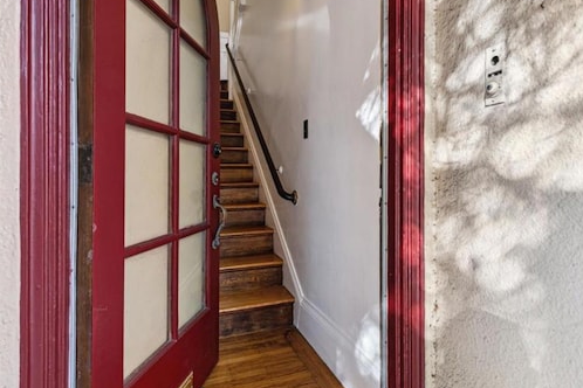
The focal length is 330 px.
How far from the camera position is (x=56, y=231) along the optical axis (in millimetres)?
681

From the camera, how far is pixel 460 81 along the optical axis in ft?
2.81

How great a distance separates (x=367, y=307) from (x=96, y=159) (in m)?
1.07

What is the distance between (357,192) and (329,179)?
0.30 m

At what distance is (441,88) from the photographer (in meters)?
0.91

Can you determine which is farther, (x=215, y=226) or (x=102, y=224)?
(x=215, y=226)

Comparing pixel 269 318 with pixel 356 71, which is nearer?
pixel 356 71

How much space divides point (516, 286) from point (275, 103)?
2174 mm

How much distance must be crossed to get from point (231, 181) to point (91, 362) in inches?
89.7

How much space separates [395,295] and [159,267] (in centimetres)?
80

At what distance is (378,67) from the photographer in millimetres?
1177

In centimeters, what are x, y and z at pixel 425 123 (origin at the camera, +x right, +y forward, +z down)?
(38, 94, -20)

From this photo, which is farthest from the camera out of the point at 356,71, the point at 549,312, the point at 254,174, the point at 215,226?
the point at 254,174

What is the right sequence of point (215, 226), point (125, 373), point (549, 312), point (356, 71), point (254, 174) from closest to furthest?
1. point (549, 312)
2. point (125, 373)
3. point (356, 71)
4. point (215, 226)
5. point (254, 174)

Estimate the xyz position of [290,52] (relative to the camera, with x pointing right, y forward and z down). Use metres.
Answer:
(0.00, 2.25, -0.98)

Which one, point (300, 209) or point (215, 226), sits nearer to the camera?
point (215, 226)

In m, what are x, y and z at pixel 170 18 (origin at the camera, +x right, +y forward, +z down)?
(-0.44, 1.20, -0.65)

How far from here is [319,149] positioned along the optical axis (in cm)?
179

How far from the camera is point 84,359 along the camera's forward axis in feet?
2.48

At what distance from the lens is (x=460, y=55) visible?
0.85 m

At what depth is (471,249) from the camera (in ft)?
2.77

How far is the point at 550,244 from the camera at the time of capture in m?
0.67

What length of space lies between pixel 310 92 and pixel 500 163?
4.24 feet
